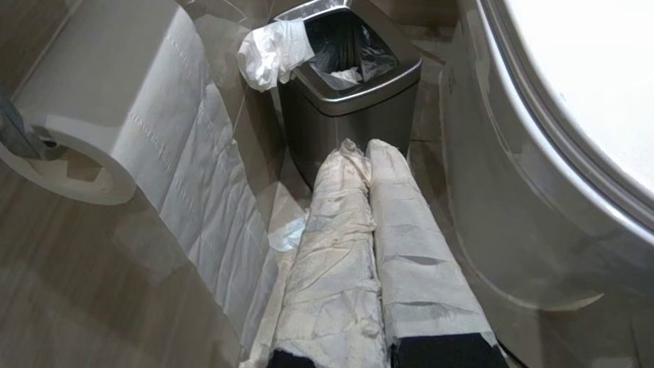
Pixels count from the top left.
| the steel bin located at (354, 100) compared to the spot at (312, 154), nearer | steel bin located at (354, 100) |
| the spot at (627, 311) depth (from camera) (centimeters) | 71 |
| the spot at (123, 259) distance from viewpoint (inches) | 15 |
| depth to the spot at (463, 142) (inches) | 30 |
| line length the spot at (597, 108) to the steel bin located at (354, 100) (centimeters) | 30 |
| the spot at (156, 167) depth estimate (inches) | 9 |
